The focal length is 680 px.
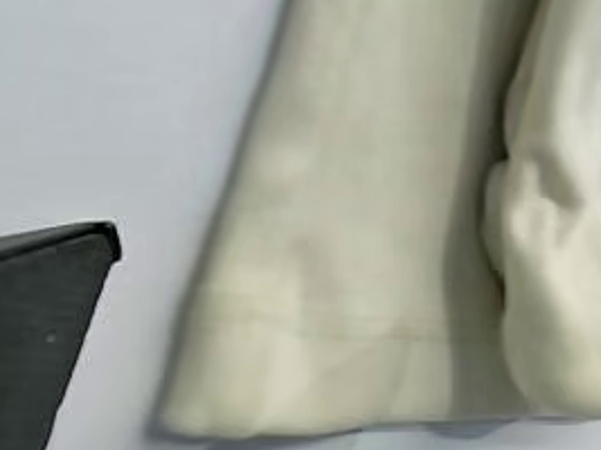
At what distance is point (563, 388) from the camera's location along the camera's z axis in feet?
0.468

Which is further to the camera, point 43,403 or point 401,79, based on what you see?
point 401,79

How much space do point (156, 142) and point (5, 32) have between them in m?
0.024

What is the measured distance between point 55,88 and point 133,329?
0.127 ft

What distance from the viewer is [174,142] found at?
0.113 meters

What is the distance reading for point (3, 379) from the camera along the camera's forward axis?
0.083 meters

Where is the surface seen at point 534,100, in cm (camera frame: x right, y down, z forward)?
(4.8, -2.6, 13.6)

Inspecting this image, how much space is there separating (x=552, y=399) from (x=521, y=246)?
3.6 centimetres

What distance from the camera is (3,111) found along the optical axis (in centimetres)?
10.2

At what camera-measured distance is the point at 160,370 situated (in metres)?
0.121

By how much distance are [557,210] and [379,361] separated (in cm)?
5.0

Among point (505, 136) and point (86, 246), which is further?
point (505, 136)

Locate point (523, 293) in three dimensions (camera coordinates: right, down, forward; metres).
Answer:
(0.047, 0.015, 0.140)

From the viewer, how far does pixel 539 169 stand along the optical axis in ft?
0.452

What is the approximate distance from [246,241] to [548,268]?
0.064m

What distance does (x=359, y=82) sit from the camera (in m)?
0.124

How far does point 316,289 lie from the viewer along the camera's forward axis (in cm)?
12.9

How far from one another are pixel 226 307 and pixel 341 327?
2.4cm

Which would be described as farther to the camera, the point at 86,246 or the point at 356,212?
the point at 356,212

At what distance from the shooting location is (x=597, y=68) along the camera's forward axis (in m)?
0.137

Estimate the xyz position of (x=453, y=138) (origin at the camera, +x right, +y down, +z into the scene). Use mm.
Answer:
(31, -18, 137)
